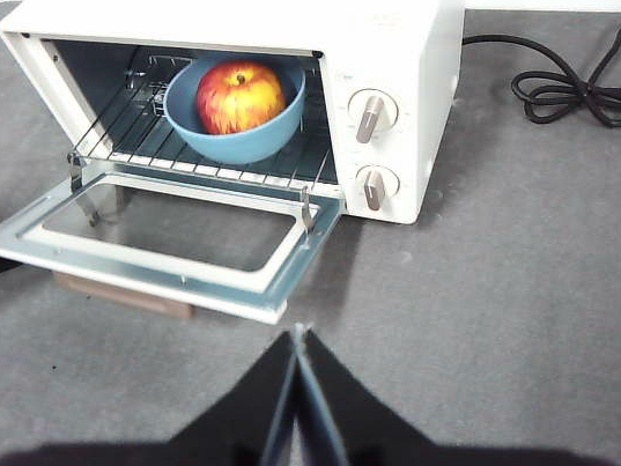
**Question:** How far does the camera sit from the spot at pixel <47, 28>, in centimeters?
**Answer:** 42.3cm

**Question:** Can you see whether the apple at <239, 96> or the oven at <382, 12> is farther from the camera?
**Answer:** the apple

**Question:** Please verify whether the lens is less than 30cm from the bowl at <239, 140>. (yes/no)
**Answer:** no

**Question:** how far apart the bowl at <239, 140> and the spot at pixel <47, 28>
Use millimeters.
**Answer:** 181mm

